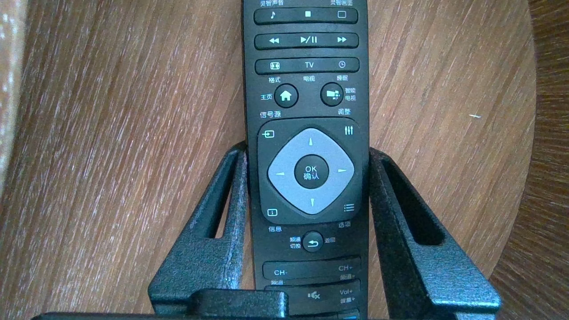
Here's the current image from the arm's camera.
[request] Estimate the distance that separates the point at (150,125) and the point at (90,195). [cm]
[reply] approx. 4.3 centimeters
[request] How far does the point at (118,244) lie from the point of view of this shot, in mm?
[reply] approx. 137 millimeters
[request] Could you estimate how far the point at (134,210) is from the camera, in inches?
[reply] approx. 5.3 inches
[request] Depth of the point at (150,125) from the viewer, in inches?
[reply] approx. 5.0 inches
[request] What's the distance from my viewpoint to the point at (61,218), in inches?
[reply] approx. 5.3 inches
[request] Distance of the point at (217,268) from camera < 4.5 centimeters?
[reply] no
